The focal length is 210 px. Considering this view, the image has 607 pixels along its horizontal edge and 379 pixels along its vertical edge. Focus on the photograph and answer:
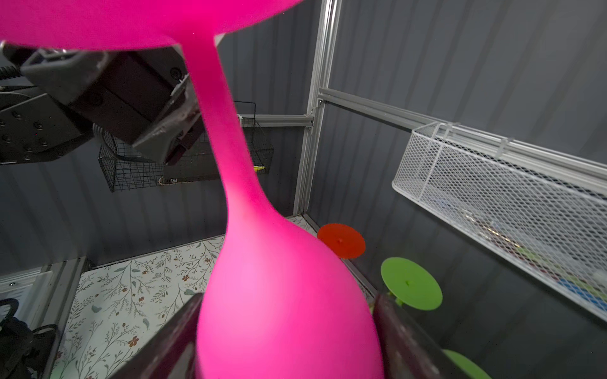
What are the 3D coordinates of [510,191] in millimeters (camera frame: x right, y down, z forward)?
(297, 8, 288)

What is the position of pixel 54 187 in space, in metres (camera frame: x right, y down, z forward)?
(-0.580, 0.006, 0.517)

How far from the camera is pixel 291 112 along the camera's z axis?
2.442 feet

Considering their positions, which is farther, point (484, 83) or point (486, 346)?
point (486, 346)

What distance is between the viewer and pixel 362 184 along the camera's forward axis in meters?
0.65

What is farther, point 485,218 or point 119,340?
point 119,340

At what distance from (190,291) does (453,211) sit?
2.040 ft

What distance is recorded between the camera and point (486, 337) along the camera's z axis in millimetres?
426

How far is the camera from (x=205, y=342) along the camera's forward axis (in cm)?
6.4

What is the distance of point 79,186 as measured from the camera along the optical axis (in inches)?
21.29

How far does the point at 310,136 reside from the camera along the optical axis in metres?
0.81

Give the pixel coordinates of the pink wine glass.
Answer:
(279,295)

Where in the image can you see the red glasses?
(341, 241)

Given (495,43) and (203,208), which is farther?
(203,208)

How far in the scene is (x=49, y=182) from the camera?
50.8 cm

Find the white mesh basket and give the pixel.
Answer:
(492, 203)

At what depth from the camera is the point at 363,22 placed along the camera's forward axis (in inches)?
22.56

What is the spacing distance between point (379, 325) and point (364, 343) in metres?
0.02

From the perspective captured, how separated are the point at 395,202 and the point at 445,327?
0.29m

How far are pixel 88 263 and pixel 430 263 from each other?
92.9 cm
